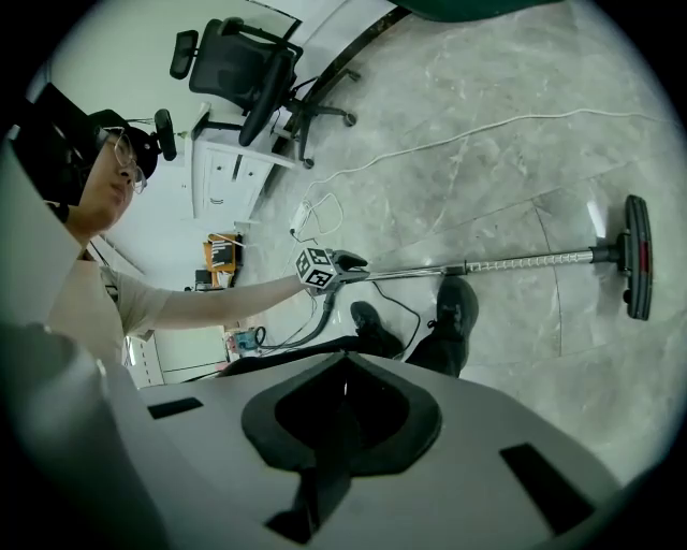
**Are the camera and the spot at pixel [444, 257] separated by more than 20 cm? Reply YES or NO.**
YES

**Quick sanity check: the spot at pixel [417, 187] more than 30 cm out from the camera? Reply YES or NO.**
YES

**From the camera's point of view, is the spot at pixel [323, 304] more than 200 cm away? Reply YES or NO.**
NO

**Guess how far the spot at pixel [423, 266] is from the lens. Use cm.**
about 47.6 cm

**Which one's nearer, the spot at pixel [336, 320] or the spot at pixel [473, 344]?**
the spot at pixel [473, 344]

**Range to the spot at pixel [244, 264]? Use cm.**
about 263.3 cm

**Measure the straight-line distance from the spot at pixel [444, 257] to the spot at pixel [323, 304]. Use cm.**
about 58.1 cm

